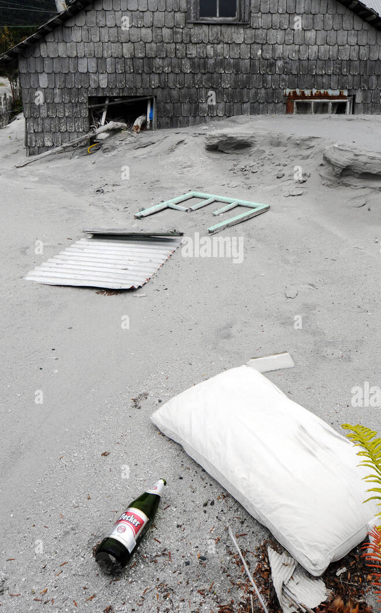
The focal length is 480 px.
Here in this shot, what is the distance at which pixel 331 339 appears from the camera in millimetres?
4855

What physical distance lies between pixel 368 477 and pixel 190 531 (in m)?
1.09

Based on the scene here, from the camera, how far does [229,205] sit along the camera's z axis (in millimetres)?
8423

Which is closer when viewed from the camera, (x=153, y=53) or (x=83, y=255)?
(x=83, y=255)

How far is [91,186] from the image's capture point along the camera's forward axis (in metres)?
11.0

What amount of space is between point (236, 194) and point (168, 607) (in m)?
7.57

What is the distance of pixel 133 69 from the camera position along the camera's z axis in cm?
1311

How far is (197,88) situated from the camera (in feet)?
43.9

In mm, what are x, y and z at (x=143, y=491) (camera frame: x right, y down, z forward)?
(-302, 1197, 3231)

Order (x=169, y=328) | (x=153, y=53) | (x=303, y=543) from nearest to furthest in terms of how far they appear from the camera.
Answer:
1. (x=303, y=543)
2. (x=169, y=328)
3. (x=153, y=53)

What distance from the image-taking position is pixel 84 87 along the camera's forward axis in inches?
521

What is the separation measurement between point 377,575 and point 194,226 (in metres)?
6.25

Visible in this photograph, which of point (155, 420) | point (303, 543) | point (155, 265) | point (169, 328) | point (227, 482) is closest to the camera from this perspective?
point (303, 543)

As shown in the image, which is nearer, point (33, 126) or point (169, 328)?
point (169, 328)

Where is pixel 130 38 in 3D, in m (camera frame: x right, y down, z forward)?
(-1.66, -7.35, 12.83)

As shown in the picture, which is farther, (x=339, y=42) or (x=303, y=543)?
(x=339, y=42)

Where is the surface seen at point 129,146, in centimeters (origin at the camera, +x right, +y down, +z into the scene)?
(-163, -430, 1275)

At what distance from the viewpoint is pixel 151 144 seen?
12485mm

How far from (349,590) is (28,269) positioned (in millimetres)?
5717

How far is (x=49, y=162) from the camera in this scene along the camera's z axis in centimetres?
1332

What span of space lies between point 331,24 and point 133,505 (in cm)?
1406

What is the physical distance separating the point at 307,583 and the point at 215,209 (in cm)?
687

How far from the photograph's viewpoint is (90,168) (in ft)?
39.9
